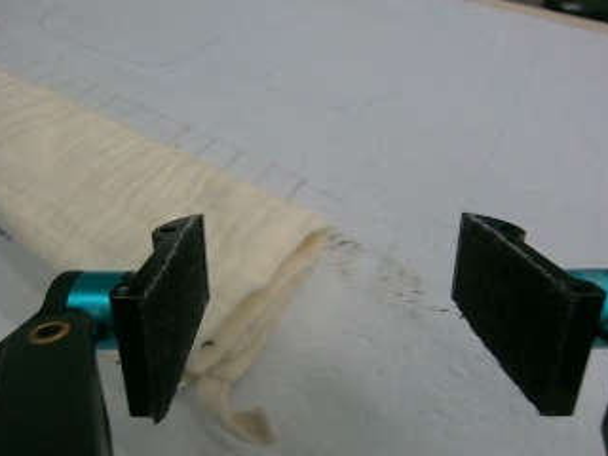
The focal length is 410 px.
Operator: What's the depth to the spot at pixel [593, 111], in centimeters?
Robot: Its depth is about 25.4 centimeters.
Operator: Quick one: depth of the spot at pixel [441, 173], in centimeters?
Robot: I'd estimate 21.5 centimeters.
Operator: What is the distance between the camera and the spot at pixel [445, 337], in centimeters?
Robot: The depth is 15.7 centimeters.
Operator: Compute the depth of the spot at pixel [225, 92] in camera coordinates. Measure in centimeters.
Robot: About 25.5 centimeters from the camera.
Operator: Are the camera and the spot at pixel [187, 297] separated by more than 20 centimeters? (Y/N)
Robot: N
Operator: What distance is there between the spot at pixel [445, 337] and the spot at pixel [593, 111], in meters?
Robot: Looks like 0.192 meters.
